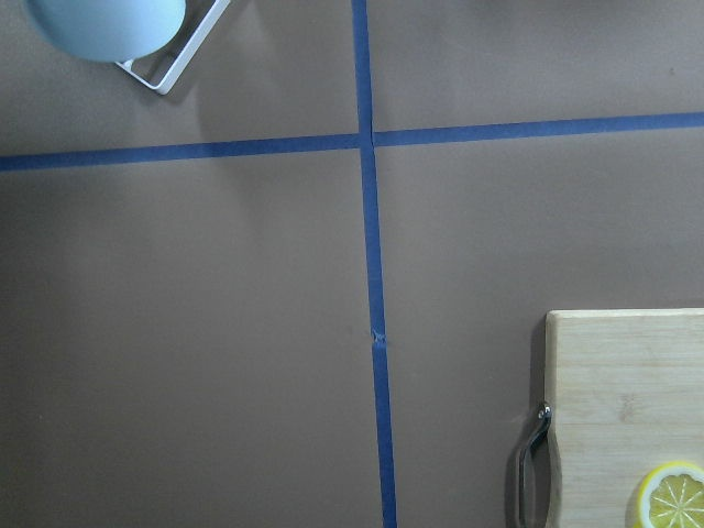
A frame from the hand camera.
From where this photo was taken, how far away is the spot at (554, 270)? 351 millimeters
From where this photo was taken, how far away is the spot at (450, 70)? 343 millimeters
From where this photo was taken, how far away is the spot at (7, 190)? 349 millimeters
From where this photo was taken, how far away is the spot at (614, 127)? 345 millimeters
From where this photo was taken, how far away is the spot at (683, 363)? 338 millimeters
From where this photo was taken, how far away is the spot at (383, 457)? 359 millimeters
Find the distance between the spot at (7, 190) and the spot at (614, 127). 415 millimeters
